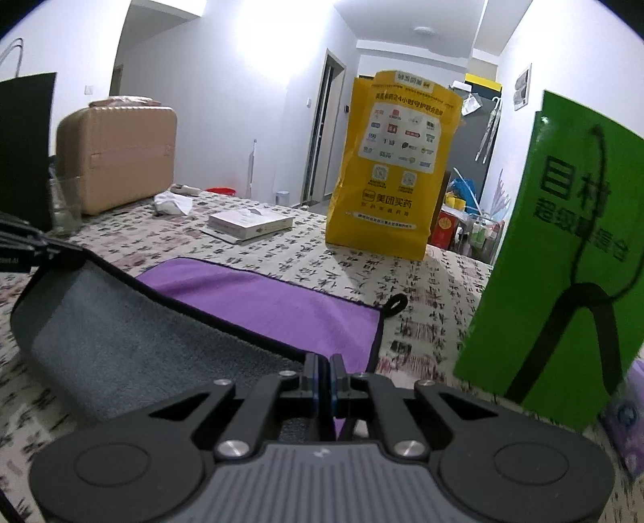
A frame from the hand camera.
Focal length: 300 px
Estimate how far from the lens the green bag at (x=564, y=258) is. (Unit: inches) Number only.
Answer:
7.0
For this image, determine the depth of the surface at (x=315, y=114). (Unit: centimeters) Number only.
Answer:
311.9
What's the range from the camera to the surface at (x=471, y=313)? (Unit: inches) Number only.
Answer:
14.8
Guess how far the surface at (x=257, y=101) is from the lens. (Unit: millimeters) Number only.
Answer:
2441
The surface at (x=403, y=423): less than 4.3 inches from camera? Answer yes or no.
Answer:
yes
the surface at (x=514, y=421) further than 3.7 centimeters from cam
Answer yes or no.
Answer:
yes
